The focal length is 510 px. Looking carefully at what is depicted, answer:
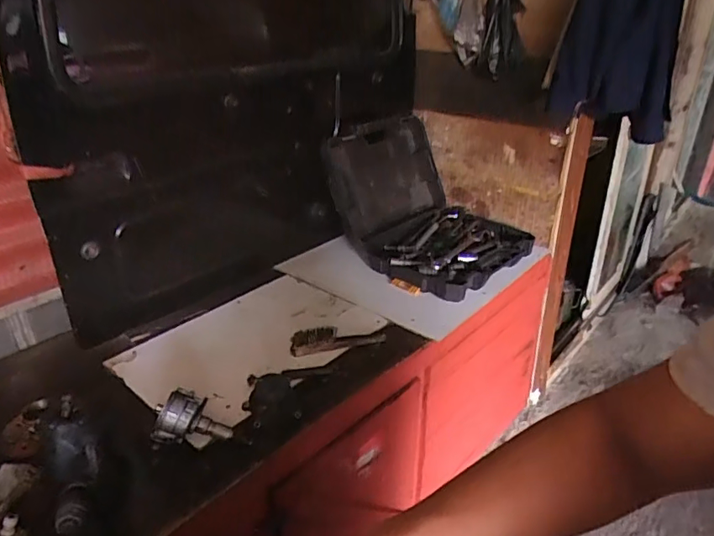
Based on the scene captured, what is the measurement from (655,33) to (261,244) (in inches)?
44.63

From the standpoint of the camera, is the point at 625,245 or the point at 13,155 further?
the point at 625,245

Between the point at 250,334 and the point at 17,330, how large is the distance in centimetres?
49.7

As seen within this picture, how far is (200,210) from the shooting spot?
4.540 ft

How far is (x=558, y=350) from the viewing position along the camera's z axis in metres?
2.012

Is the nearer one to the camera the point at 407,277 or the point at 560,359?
the point at 407,277

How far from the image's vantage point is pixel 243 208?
1421 millimetres

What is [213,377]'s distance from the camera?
1.104m

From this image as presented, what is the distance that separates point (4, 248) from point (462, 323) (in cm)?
97.1

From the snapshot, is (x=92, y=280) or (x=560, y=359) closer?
(x=92, y=280)

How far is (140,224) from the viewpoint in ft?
3.648

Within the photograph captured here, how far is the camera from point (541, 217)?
1472 mm

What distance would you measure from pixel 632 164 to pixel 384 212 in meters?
1.231

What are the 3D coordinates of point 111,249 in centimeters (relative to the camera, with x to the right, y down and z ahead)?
(-52.2, -3.8, 107.5)

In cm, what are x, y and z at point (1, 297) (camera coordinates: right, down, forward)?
(-70.9, 5.9, 100.8)

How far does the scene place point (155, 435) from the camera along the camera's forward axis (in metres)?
0.844

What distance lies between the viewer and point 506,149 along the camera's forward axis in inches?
56.82

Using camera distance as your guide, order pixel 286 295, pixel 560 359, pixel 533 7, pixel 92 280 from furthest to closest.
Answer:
pixel 560 359 > pixel 533 7 > pixel 286 295 > pixel 92 280

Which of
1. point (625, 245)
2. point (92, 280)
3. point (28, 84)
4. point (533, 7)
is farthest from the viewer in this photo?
point (625, 245)

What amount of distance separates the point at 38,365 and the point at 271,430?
538 millimetres

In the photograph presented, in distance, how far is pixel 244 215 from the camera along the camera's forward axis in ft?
4.746

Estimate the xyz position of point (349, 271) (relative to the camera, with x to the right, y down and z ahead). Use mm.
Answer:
(-19, 10, 1366)

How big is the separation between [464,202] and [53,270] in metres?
1.175
